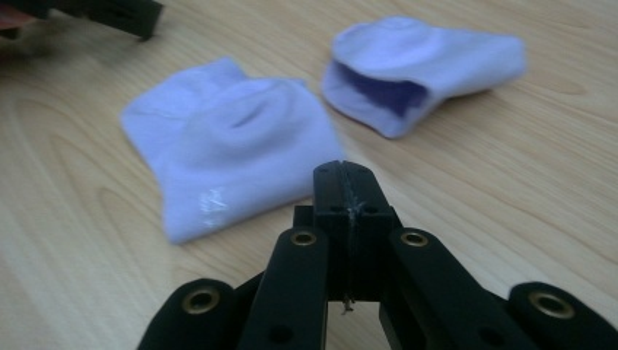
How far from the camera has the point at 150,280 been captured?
0.440 ft

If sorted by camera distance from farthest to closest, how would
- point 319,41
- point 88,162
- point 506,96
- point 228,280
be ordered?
point 319,41 → point 506,96 → point 88,162 → point 228,280

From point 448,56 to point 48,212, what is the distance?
0.681 feet

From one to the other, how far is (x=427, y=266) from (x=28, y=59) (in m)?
0.264

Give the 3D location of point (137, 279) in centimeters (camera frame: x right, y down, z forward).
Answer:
(-7.3, 4.5, 13.5)

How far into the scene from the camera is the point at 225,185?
0.152 meters

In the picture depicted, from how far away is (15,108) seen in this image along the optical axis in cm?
18.2

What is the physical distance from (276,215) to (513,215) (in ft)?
0.367

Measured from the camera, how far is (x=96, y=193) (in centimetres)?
15.5

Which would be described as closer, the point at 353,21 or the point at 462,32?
the point at 462,32

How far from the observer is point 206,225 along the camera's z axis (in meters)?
0.143

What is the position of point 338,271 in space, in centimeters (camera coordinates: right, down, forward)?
(0.8, 2.4, 8.0)

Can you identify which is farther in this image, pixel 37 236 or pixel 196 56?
pixel 196 56

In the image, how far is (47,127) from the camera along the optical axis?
0.175 meters

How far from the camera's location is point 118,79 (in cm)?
19.3

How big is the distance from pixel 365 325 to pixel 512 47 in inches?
5.99

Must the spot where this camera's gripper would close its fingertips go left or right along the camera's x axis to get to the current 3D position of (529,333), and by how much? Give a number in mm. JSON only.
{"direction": "right", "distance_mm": 28}

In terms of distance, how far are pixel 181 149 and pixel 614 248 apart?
20.6 centimetres

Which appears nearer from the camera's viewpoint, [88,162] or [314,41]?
[88,162]

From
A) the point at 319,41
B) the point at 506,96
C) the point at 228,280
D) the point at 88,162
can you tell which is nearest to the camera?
the point at 228,280

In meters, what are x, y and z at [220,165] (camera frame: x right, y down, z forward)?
(-0.043, -0.004, 0.156)

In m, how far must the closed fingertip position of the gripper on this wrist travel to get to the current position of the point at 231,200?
0.058

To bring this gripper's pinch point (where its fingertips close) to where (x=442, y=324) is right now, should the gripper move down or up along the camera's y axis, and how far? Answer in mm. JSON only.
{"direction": "down", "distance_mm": 17}

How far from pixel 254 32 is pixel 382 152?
0.403ft

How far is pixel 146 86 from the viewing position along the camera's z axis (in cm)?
19.0

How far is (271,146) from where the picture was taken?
0.506ft

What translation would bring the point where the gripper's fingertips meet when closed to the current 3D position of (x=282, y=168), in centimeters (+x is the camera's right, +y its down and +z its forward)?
(-2.2, -1.0, 4.1)
